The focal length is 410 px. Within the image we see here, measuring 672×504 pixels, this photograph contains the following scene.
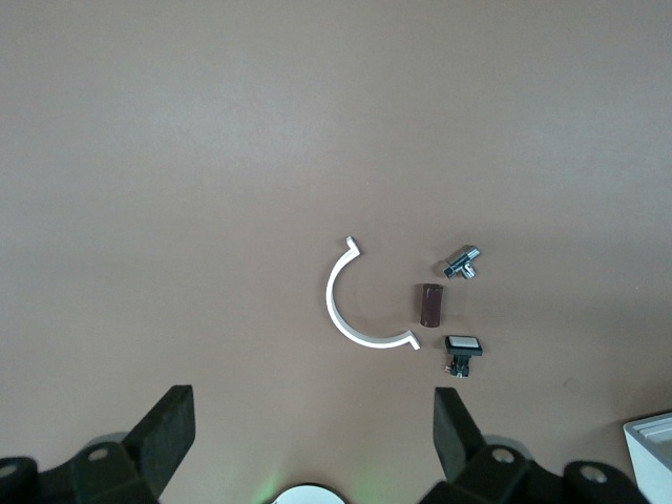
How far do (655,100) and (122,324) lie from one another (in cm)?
85.9

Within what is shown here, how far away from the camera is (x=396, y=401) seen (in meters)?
0.663

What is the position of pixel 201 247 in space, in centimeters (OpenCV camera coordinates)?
(-21.5, -1.4, 63.3)

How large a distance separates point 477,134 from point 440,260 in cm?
18.7

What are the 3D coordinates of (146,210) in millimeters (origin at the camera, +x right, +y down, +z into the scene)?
(-298, -71, 627)

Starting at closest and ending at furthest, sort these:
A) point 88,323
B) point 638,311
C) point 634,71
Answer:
point 634,71
point 638,311
point 88,323

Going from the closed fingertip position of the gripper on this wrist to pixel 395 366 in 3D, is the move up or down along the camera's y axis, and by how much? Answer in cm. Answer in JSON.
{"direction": "down", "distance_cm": 11.4}

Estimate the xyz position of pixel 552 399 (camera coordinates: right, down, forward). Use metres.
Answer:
(0.340, 0.228, 0.643)

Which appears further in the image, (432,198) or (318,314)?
(318,314)

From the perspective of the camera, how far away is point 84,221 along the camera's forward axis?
0.637 meters

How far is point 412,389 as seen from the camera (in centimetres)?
65.6

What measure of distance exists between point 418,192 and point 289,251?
0.695 feet

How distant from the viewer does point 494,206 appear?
1.929ft

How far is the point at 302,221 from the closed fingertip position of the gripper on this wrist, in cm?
46.5

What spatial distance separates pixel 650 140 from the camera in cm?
55.5

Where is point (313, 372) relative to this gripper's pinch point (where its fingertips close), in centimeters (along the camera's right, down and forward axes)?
(-3.2, 12.6, 49.8)

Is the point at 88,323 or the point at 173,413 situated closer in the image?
the point at 173,413

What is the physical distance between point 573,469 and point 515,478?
15 mm

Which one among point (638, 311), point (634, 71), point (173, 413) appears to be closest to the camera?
point (173, 413)

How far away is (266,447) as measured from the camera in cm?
69.8

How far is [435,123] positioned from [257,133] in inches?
10.02

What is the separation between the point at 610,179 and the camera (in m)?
0.569

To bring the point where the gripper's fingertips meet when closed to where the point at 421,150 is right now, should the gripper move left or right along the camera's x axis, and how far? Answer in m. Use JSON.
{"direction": "right", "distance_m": 0.128}

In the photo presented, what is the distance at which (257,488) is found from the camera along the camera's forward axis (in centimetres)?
71.7

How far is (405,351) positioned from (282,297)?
212 millimetres

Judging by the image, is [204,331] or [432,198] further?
[204,331]

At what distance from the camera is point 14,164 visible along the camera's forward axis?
0.626 meters
